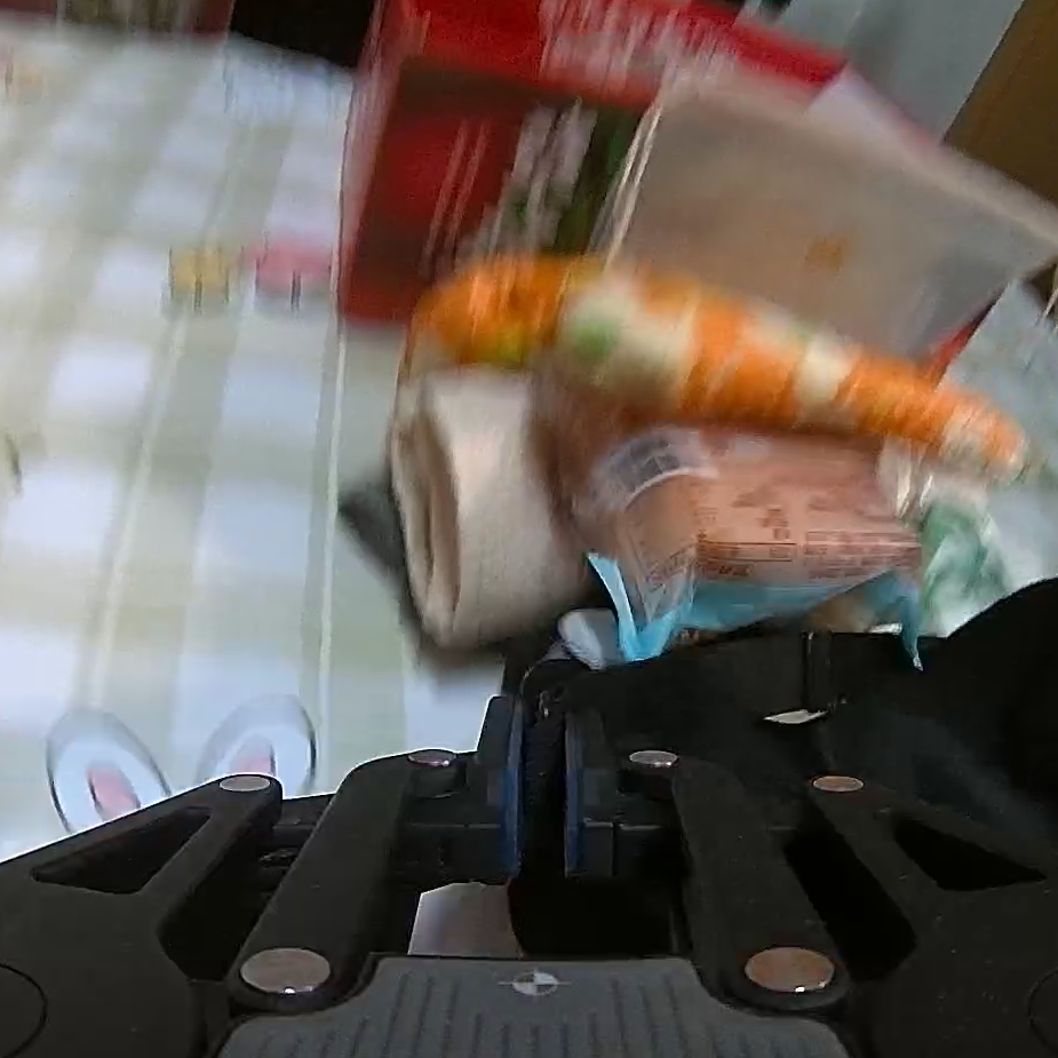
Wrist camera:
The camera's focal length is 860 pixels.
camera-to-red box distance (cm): 25.9
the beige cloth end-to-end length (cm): 7.5
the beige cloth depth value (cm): 22.0
